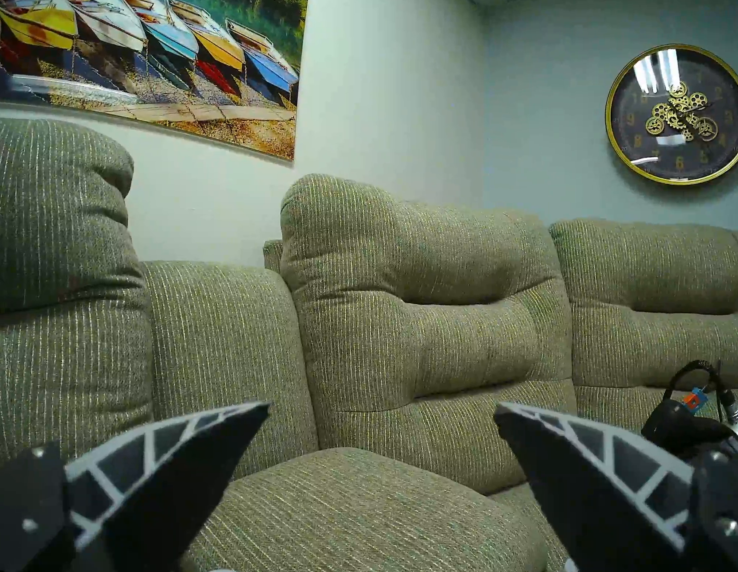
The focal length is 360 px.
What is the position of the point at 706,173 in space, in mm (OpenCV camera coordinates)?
(1221, -427, 1067)

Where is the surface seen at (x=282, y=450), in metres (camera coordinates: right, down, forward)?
(-0.149, 0.279, 0.579)

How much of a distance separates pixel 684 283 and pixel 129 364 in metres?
1.185

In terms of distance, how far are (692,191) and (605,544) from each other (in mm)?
1620

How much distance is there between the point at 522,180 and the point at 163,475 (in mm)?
1777

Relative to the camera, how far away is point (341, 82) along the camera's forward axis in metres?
1.148

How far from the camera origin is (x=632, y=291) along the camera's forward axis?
2.792ft

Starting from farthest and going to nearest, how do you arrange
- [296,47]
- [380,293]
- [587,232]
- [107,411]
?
1. [296,47]
2. [587,232]
3. [380,293]
4. [107,411]

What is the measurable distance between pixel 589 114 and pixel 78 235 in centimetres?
176.7

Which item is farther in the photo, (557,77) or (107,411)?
(557,77)

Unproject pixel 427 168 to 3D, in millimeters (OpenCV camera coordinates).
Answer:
(244, -491, 1475)

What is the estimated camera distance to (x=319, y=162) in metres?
1.102

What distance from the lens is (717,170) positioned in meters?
1.039

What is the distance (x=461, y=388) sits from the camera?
732 mm

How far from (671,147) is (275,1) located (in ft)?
4.777

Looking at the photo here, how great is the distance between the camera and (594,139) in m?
1.384

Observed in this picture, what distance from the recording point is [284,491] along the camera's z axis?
0.399m

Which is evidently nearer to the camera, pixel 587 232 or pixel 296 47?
pixel 587 232

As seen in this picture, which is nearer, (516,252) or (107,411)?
(107,411)

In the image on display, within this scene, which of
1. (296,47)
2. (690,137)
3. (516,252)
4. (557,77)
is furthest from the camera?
(557,77)

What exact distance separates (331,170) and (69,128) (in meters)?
0.804

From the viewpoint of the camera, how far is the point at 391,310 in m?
0.681

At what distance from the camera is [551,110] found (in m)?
1.511
